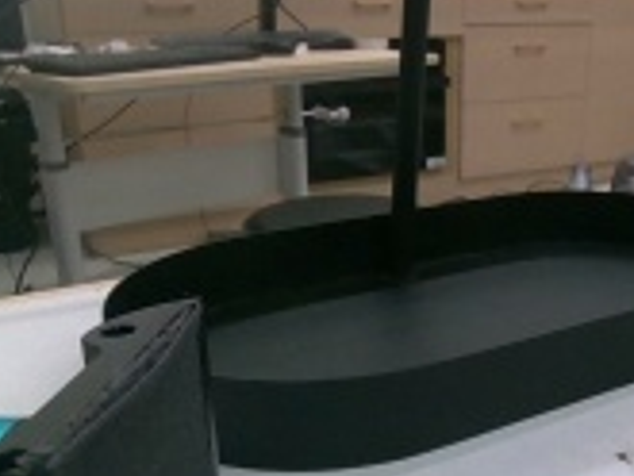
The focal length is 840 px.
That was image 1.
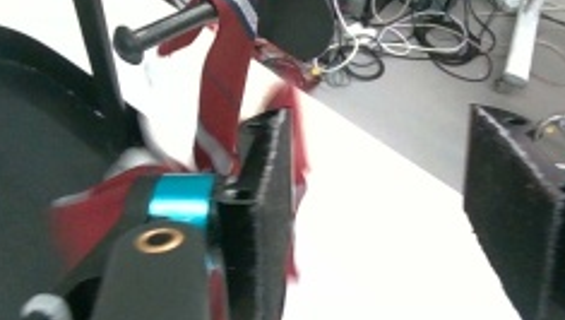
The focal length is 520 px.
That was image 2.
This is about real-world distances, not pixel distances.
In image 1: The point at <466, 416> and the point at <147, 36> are 246cm apart.
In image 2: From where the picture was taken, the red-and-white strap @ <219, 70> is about 11cm away.
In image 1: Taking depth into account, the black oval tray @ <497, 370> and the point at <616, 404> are 5cm apart.
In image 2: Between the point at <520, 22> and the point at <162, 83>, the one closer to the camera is the point at <162, 83>.
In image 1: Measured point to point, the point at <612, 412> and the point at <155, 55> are 143cm apart.
